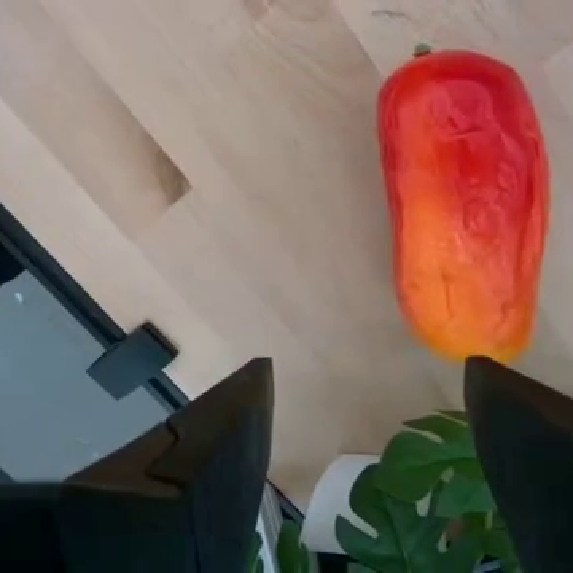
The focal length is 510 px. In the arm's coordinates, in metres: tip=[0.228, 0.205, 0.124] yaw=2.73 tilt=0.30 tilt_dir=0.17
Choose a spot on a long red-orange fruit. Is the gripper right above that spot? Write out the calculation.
Long red-orange fruit: pixel (465, 201)
Where the gripper would land: (404, 240)
Error right in the image ≈ 0.018 m
Error up in the image ≈ 0.014 m
Image right, in the arm's axes = (cos(yaw), sin(yaw)) = (cos(2.73), sin(2.73)) = (-0.916, 0.400)
Image up, in the arm's axes = (-sin(yaw), cos(yaw)) = (-0.400, -0.916)
Move = error right × image right + error up × image up = 0.018 × (-0.916, 0.400) + 0.014 × (-0.400, -0.916) = (-0.022, -0.006) m
Target = tip + move = (0.228, 0.205) + (-0.022, -0.006) = (0.206, 0.199) m
Distance to move = √((-0.022)² + (-0.006)²) = 0.023 m
Lined up (within 0.02 m)? 0.023 ≥ 0.02, so no
